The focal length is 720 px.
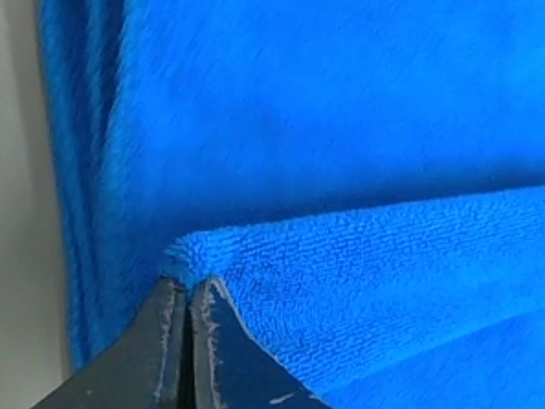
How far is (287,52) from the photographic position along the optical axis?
7.47 inches

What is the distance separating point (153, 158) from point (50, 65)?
32 mm

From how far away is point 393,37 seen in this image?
212 millimetres

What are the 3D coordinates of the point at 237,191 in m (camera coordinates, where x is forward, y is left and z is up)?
(0.182, 0.009, 0.003)

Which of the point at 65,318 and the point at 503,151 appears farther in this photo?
the point at 503,151

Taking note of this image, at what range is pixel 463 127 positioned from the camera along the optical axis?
0.758 feet

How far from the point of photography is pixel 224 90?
7.02 inches

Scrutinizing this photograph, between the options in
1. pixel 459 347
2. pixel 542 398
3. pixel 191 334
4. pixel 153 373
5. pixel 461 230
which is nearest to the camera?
pixel 153 373

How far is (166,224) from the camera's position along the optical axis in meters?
0.169

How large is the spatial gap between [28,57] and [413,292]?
0.113 m

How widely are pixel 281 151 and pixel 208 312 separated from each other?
7.8cm

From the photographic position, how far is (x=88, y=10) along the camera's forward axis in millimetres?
163

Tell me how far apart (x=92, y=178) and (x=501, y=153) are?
0.140 m

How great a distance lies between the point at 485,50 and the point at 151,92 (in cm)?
11.9

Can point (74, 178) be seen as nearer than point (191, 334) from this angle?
No

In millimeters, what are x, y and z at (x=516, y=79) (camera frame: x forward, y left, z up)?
(243, -78, 41)

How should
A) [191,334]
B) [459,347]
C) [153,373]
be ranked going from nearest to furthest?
[153,373] < [191,334] < [459,347]

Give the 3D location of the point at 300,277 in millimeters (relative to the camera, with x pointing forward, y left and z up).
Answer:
(165, -6, -17)

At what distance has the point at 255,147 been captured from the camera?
18.5 cm

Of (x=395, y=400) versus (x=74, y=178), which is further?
(x=395, y=400)

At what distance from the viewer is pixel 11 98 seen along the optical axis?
0.524ft

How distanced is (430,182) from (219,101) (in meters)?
0.079

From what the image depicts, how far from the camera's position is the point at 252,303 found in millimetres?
157
